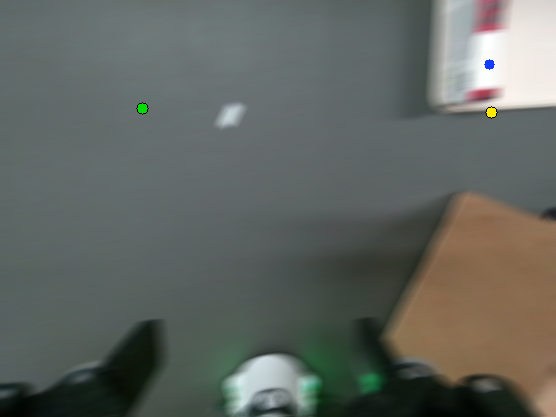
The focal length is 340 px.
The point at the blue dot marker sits 47.7 cm from the camera.
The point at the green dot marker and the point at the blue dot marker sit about 55.0 cm from each other.
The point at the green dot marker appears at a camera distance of 58.5 cm.
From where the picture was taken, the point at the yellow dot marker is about 59.3 cm away.
